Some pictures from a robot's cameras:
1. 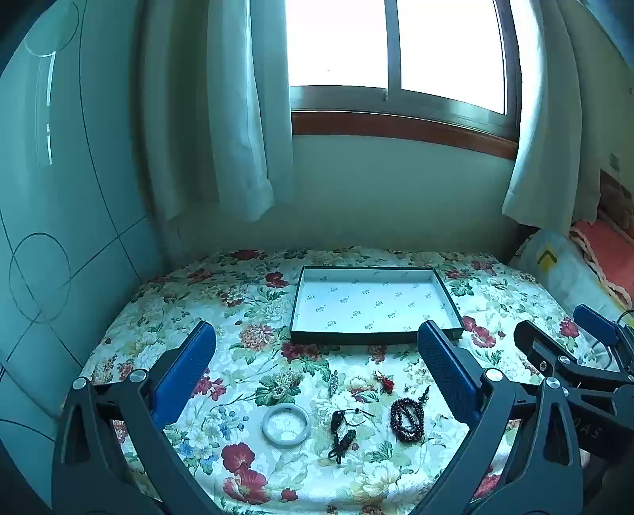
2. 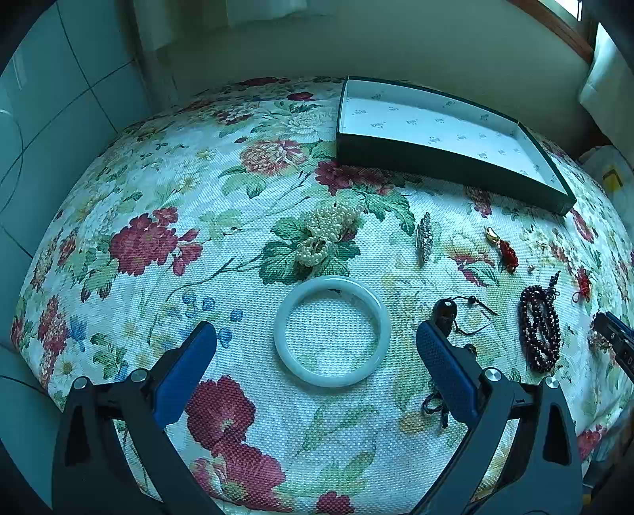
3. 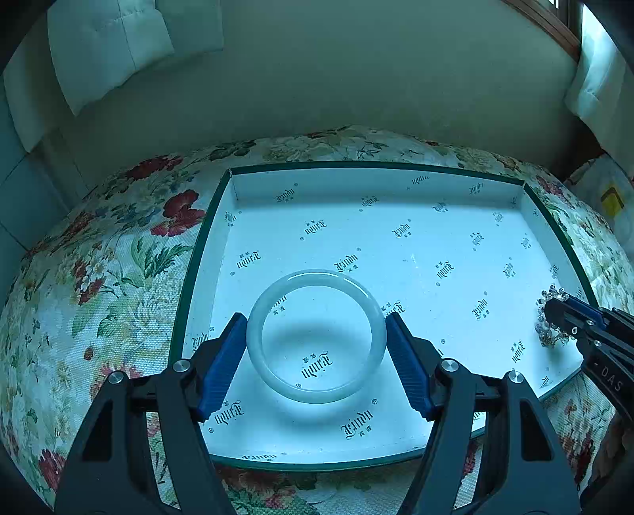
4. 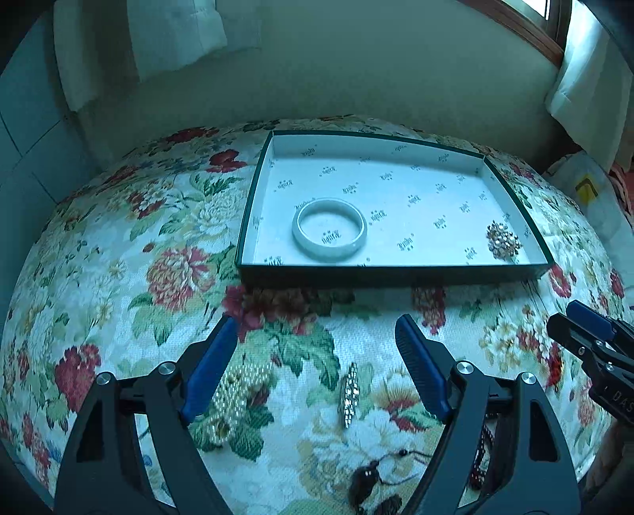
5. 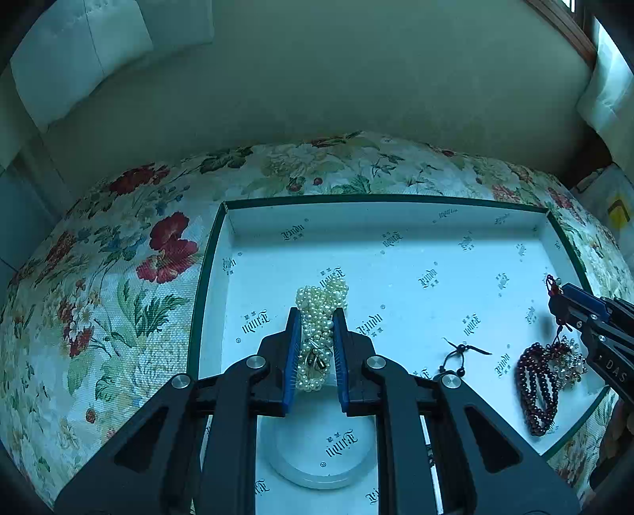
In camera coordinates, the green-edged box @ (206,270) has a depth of 13.6 cm.
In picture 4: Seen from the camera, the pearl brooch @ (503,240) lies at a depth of 21.8 cm.
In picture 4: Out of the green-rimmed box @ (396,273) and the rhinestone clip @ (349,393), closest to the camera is the rhinestone clip.
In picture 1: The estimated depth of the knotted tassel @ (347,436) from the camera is 26.4 cm.
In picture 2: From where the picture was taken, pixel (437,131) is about 27.5 cm away.
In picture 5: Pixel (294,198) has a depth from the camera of 16.7 cm.
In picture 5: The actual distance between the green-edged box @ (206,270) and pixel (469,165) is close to 36.0 cm.
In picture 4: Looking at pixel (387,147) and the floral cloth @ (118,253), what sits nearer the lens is the floral cloth @ (118,253).
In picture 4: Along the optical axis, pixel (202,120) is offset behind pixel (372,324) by 24.6 cm.
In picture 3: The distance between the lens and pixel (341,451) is 10.0 cm.
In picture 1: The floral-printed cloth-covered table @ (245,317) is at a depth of 48.3 cm.
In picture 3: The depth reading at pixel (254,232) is 19.4 cm.
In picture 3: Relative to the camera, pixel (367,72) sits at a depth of 30.9 cm.
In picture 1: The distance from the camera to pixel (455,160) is 66.0 cm.
